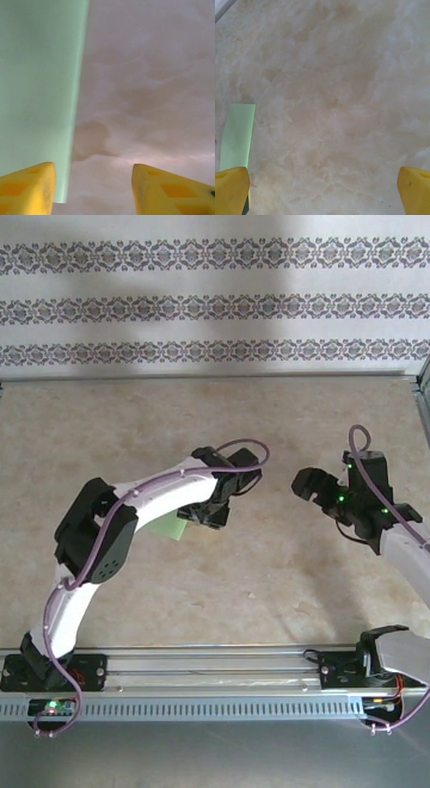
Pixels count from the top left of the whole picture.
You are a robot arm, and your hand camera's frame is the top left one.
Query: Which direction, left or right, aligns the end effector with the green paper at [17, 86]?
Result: Left
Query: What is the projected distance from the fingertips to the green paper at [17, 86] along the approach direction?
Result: 4.7 centimetres
